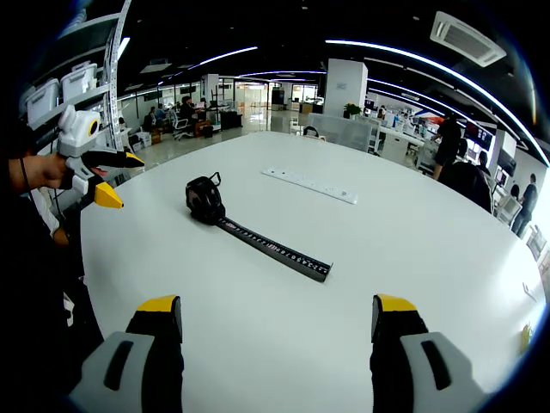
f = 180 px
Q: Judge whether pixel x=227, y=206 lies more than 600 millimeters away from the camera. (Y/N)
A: N
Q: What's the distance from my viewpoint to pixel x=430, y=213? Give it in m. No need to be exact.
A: 0.43 meters
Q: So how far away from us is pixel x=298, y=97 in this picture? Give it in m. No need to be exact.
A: 5.08 meters
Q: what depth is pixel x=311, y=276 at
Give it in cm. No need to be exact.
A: 26 centimeters
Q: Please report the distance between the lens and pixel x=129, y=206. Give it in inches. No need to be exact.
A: 16 inches
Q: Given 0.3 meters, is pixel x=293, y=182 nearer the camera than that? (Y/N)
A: N
